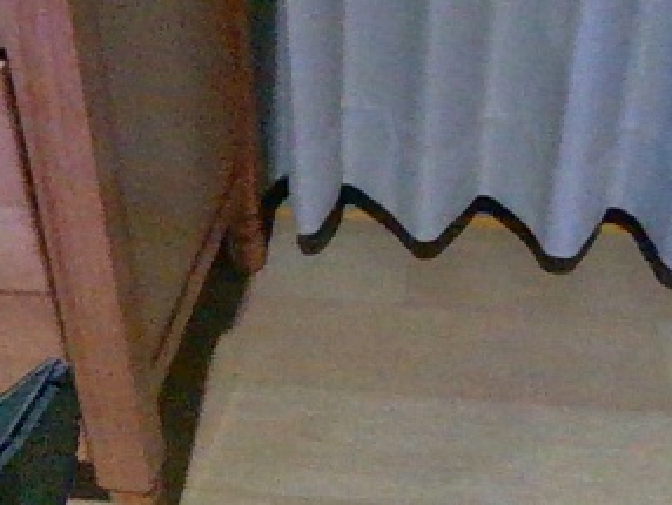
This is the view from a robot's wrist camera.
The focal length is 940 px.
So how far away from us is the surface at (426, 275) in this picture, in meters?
1.016 m
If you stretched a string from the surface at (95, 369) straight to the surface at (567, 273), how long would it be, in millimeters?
585 mm
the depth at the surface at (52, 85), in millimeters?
483 mm
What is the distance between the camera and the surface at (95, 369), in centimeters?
58.9 cm
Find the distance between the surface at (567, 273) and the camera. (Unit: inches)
39.9 in
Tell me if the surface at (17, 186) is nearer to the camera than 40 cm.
No
